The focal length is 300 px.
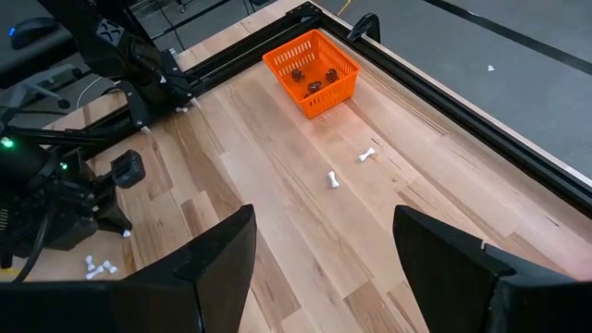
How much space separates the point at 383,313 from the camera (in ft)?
1.06

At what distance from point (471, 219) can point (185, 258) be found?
373 millimetres

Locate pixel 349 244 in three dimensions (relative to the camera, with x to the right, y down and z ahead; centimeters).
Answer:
(5.9, 9.8, 37.3)

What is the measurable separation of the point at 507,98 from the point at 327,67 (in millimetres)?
1314

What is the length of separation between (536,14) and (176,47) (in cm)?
245.8

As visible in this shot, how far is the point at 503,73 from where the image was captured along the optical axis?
60.37 inches

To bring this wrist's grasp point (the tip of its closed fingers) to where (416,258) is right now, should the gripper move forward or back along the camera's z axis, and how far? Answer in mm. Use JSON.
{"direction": "back", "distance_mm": 21}

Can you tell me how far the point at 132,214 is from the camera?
47.5 cm

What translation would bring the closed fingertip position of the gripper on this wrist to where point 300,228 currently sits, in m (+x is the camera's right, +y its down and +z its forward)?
(-0.012, 0.065, 0.290)

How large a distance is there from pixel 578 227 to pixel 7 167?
618mm

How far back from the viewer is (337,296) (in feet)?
1.12

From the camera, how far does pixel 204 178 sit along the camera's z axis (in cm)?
48.3

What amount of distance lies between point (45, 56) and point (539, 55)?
2091 millimetres

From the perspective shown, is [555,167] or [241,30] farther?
[241,30]

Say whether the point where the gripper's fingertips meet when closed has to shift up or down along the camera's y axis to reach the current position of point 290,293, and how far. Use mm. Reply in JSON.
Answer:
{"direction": "down", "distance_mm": 133}

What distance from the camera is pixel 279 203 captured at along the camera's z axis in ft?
1.40

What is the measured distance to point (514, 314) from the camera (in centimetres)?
5.3

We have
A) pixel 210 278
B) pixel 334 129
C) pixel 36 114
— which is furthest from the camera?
pixel 36 114

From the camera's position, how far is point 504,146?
0.39 metres

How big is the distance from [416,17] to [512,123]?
3.331 ft

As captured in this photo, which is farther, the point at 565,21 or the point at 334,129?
the point at 565,21

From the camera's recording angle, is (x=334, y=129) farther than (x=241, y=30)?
No

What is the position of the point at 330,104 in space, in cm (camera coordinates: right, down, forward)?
(4.8, -10.2, 49.7)

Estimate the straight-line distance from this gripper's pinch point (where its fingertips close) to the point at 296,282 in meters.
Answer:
0.28

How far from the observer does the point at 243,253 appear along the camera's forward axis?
0.278 feet

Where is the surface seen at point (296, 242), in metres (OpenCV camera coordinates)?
(-0.007, 0.099, 0.389)

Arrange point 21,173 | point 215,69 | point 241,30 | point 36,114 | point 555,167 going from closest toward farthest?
point 21,173, point 555,167, point 215,69, point 241,30, point 36,114
